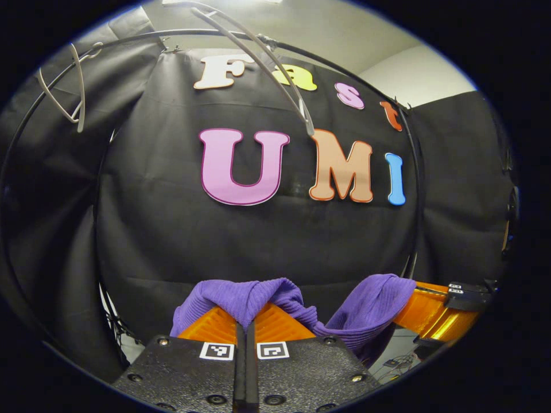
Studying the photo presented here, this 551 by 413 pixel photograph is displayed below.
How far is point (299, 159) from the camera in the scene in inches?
23.96

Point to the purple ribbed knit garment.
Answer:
[246,300]

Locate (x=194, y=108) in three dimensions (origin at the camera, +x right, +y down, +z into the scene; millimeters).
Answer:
(-271, -406, 522)

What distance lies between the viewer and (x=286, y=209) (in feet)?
1.912

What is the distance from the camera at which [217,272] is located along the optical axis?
490mm

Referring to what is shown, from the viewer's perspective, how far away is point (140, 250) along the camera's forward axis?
1.315 ft

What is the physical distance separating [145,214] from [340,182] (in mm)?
650

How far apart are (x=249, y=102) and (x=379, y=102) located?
86.0 centimetres

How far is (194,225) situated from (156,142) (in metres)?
0.332

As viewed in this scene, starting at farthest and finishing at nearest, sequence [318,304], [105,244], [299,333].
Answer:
[318,304] → [105,244] → [299,333]

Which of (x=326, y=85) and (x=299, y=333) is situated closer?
(x=299, y=333)

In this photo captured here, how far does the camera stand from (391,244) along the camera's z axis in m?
0.654

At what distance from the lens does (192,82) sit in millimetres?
526

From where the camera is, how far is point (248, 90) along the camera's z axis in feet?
1.915

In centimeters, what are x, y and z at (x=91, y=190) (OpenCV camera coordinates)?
(-54.0, -6.0, 33.5)

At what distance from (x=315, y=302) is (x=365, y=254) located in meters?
0.283

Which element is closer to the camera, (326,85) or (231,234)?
(231,234)

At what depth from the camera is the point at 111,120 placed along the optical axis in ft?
1.087
